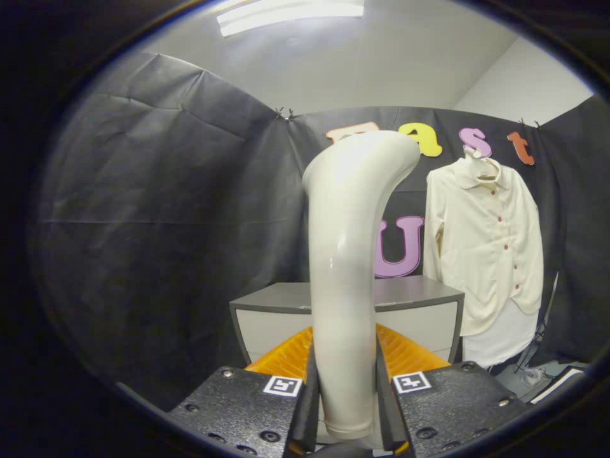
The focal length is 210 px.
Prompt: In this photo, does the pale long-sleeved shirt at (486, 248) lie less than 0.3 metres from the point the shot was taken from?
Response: no

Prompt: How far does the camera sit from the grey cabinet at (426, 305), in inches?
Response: about 12.7 inches

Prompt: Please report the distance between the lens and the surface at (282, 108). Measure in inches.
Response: about 40.6 inches

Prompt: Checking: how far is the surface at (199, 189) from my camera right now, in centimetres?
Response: about 54.7 centimetres

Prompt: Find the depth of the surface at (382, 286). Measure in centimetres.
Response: about 49.6 centimetres

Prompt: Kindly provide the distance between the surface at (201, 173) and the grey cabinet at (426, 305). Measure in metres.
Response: about 0.689 metres

